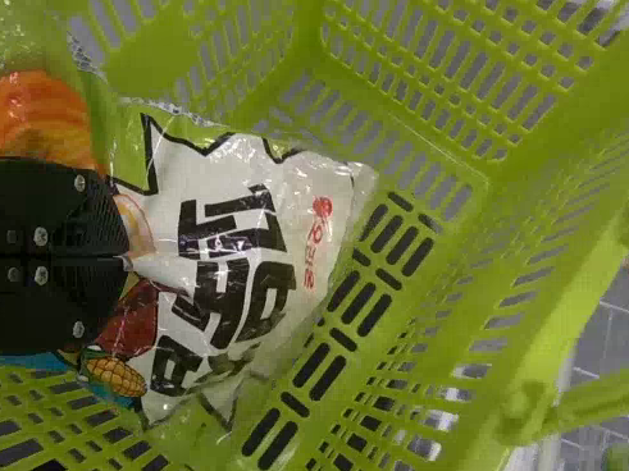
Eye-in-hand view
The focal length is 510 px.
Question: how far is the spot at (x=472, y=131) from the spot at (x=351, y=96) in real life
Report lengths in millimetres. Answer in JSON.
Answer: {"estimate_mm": 92}

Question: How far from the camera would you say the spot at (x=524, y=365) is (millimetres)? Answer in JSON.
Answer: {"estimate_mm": 166}

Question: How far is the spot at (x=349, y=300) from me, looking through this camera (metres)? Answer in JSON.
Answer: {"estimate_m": 0.33}

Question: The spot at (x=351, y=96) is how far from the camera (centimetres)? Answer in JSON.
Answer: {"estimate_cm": 38}

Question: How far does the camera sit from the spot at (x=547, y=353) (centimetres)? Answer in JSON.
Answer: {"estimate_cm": 17}

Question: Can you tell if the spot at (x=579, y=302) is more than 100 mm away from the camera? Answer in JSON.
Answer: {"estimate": true}

